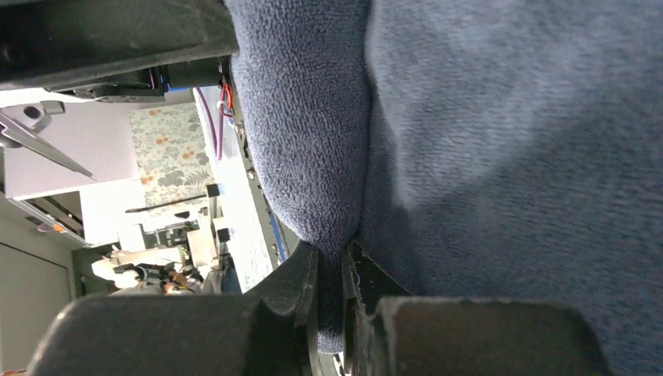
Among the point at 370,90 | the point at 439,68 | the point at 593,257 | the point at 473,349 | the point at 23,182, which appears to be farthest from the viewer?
the point at 23,182

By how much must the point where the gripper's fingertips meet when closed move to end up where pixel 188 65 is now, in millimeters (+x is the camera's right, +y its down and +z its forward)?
(-142, -141, 180)

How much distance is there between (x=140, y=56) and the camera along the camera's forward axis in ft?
0.368

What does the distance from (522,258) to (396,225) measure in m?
0.044

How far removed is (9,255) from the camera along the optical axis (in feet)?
10.591

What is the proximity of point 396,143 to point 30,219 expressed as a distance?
470.4 cm

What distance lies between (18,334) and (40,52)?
172.49 inches

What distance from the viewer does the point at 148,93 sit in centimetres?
31.8

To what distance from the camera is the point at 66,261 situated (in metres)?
3.816

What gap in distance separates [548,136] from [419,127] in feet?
0.116

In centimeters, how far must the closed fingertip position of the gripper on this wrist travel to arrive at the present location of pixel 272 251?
22.1

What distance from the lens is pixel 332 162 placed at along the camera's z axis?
0.366ft

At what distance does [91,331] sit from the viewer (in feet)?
0.104

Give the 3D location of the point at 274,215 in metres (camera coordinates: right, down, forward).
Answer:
(-0.059, 0.022, 0.331)

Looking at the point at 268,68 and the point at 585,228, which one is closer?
the point at 585,228

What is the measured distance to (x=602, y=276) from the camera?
0.205ft

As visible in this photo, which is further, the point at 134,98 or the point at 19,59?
the point at 134,98

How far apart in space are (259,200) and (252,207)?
0.228ft

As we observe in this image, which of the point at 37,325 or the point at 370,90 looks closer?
the point at 370,90

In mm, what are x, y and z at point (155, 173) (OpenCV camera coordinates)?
(-1084, -114, 2037)

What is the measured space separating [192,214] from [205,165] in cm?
46.3

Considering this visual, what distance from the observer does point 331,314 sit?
0.105m

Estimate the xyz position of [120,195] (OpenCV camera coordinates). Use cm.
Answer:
(-132.4, 1.9, 208.2)

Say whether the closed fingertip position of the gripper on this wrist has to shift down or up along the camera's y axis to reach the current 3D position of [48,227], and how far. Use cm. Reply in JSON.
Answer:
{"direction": "down", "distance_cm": 36.3}

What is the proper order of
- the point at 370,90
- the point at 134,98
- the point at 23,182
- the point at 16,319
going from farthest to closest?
the point at 16,319
the point at 23,182
the point at 134,98
the point at 370,90

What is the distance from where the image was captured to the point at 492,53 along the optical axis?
0.075m

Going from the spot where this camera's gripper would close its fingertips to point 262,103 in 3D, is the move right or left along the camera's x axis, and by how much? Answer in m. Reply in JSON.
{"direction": "left", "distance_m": 0.022}
